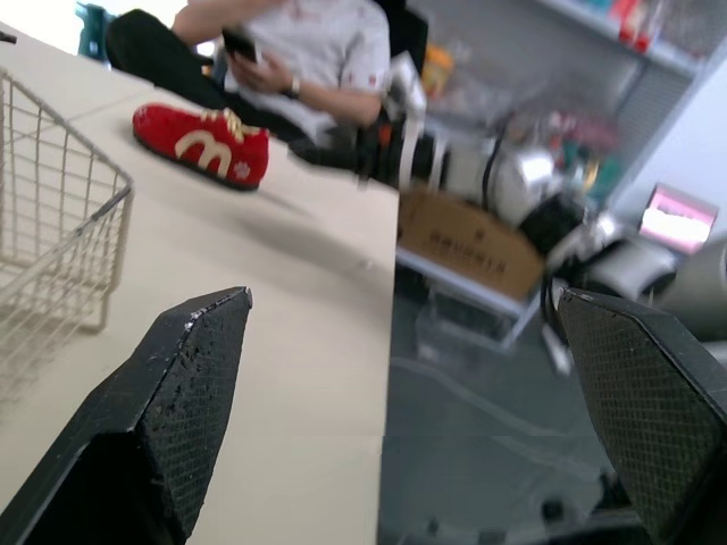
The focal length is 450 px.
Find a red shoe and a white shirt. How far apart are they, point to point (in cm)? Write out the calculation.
Red shoe: at (210, 142), depth ≈ 46.8 cm
White shirt: at (332, 42), depth ≈ 120.0 cm
Offset in the image plane ≈ 48.6 cm
Depth offset = 120.0 - 46.8 = 73.2 cm
Total distance = √(offset in the image plane² + depth offset²) = √(48.6² + 73.2²) = 87.9 cm
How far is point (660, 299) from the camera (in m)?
0.350
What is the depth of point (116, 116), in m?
0.519
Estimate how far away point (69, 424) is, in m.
0.058
